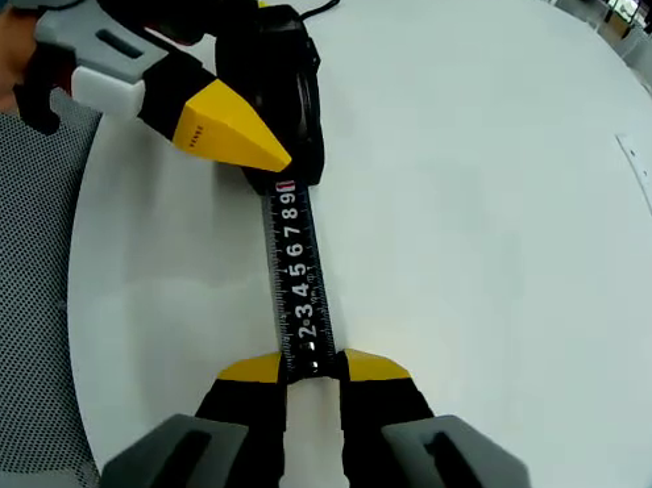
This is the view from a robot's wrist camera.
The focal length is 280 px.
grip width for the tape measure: 23mm.
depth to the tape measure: 115mm.
